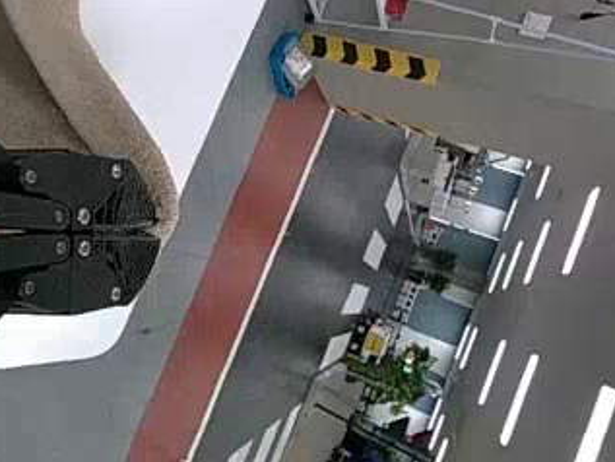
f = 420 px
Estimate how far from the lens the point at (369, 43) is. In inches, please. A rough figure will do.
Approx. 90in.
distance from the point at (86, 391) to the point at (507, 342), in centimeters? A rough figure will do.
Approx. 767cm.
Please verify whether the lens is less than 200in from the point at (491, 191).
No.
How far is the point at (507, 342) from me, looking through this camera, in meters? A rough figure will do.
Approx. 7.75m.
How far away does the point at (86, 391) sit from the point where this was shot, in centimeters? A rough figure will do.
Approx. 176cm.
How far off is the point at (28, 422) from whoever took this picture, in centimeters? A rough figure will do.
Approx. 152cm.
